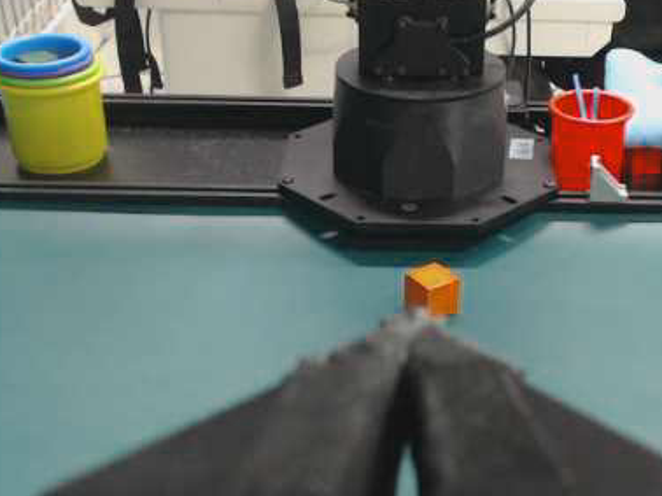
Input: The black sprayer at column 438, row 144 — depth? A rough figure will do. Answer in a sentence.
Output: I can't answer that: there isn't a black sprayer in the photo.
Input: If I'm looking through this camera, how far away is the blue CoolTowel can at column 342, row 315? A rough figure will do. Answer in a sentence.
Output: I'd need a view that shows the blue CoolTowel can, and this one doesn't.
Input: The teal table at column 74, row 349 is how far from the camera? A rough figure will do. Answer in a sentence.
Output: I'd estimate 68 cm.
